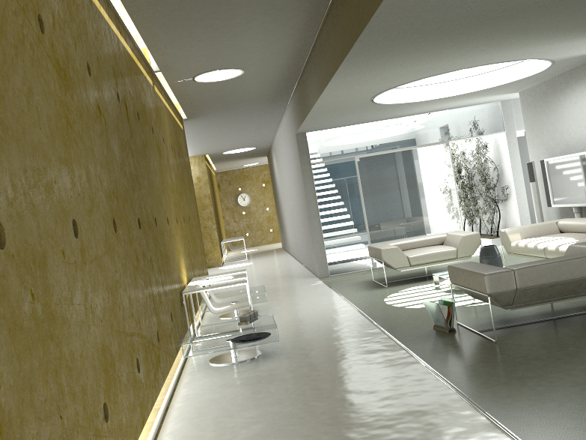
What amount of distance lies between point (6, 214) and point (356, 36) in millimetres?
4078

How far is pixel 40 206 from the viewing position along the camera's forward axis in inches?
105

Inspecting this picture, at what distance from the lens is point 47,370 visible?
2.43 metres

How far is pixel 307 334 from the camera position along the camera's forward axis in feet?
23.5

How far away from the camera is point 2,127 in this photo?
237 centimetres

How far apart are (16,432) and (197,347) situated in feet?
14.6

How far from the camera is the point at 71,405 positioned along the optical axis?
2.65 meters

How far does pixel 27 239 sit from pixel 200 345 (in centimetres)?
428

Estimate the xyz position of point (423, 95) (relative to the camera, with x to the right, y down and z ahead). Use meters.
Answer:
(2.07, -1.96, 10.56)

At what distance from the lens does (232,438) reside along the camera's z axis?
166 inches

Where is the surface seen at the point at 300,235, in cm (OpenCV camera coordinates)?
(17, 35, 1499)

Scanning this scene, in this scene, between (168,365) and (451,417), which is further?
(168,365)

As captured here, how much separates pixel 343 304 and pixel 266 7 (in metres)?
4.10

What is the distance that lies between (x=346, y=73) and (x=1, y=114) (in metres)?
5.18

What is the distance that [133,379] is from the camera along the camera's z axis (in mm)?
3966

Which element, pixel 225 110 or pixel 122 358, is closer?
pixel 122 358

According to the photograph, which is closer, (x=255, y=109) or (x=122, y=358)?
(x=122, y=358)

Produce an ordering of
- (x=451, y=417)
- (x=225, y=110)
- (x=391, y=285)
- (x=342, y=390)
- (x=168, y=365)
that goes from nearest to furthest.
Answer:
(x=451, y=417), (x=342, y=390), (x=168, y=365), (x=391, y=285), (x=225, y=110)

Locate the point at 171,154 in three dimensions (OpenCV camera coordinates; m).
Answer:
(-1.63, -0.88, 8.81)

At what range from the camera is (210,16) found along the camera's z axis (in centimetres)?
630

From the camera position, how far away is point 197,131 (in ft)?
46.4

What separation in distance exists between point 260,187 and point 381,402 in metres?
23.1

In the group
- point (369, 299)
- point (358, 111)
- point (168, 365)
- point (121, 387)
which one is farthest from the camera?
point (358, 111)
